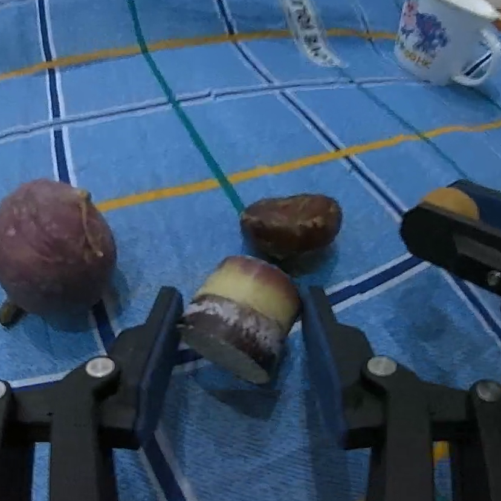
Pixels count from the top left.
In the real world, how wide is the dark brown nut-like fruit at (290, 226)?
2.5 cm.
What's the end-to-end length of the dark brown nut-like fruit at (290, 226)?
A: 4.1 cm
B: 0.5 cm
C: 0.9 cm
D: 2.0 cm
A
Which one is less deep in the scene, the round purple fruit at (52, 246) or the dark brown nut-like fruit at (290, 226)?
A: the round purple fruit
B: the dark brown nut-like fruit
A
